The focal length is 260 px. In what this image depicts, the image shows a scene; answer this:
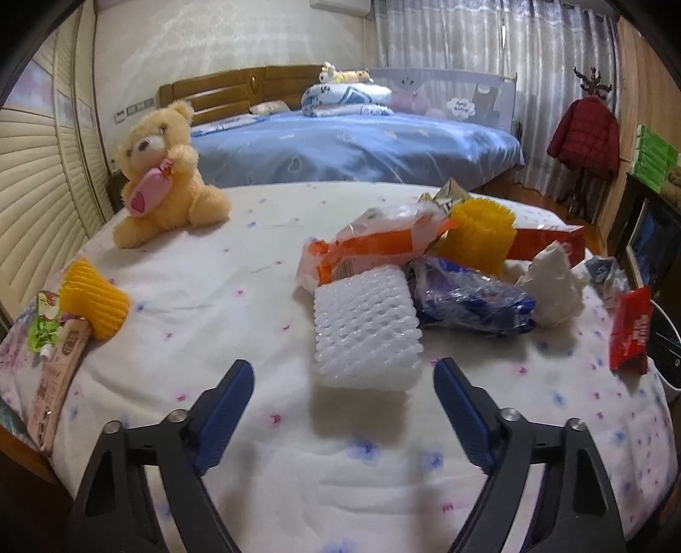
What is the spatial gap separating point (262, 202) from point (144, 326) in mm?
240

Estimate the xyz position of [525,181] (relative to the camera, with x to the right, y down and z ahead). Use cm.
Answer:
(171.2, -103.8, 191.0)

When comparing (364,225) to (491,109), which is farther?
(491,109)

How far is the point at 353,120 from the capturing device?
3.486 feet

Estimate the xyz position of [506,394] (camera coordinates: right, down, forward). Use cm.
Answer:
(10.0, 6.3, 13.2)

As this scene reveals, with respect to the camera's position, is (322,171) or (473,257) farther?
(322,171)

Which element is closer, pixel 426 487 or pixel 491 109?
pixel 426 487

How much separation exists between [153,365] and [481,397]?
7.87 inches

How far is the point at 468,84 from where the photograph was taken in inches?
51.90

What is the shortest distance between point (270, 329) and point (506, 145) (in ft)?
4.74

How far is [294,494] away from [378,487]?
0.04 m

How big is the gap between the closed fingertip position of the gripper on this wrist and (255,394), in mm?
59

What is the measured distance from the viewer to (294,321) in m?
0.19

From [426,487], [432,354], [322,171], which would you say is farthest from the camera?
[322,171]

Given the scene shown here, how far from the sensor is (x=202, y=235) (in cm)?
28.8

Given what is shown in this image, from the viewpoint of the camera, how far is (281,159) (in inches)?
17.34

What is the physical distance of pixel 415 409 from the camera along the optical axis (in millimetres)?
133

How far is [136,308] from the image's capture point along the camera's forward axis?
19.4 centimetres

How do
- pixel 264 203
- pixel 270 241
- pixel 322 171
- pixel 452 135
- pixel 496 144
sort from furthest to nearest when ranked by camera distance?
pixel 496 144
pixel 452 135
pixel 322 171
pixel 264 203
pixel 270 241

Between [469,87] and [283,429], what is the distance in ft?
7.16

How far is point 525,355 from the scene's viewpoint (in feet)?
0.50

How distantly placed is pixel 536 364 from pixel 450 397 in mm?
110

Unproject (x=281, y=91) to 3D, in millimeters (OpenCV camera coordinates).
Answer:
(-578, -1838, 1865)

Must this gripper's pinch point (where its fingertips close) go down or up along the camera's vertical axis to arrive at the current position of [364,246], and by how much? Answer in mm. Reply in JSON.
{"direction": "up", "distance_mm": 63}

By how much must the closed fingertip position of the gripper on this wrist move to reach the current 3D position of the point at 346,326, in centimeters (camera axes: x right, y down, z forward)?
(0.1, -1.7, 0.7)

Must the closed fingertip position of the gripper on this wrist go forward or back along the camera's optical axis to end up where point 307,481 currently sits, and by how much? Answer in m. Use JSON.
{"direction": "back", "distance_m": 0.027}

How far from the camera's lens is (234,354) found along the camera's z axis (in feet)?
0.53
